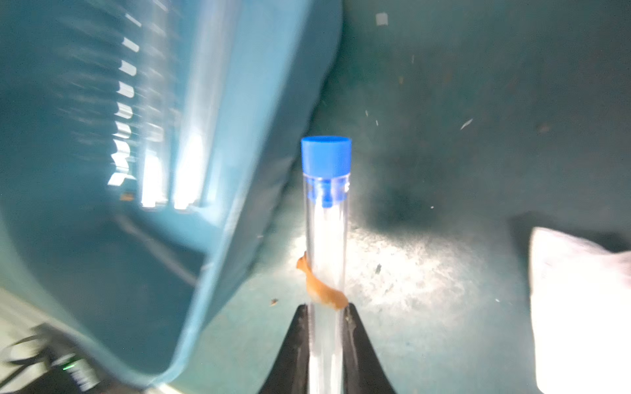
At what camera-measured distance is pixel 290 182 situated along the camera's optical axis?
0.479 feet

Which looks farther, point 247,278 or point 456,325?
point 247,278

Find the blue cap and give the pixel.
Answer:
(325, 155)

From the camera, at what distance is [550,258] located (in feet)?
0.35

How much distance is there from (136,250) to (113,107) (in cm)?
10.5

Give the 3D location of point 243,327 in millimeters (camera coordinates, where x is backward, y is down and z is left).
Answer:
(-186, 106, 66)

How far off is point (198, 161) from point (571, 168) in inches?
8.53

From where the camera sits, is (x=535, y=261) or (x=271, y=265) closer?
(x=535, y=261)

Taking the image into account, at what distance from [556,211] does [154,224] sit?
269 mm

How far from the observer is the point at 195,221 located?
7.01 inches

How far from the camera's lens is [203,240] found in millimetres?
179

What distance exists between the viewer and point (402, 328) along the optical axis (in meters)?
0.14

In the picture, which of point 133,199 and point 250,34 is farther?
point 133,199

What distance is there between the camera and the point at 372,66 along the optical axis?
0.12m

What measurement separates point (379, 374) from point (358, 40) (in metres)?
0.14

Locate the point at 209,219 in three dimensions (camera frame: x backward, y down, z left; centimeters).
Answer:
(-17.3, 2.0, 8.8)

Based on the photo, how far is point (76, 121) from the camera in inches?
6.03

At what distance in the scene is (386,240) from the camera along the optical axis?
134 mm
